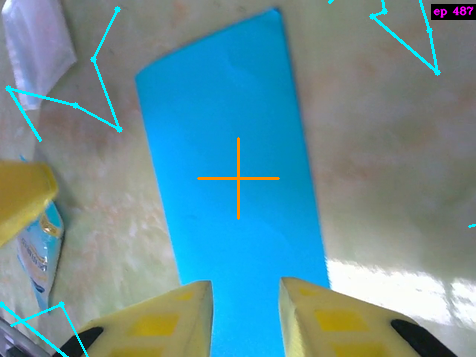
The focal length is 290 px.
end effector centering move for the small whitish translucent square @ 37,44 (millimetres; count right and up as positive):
-173, +74
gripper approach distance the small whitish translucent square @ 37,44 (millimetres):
198
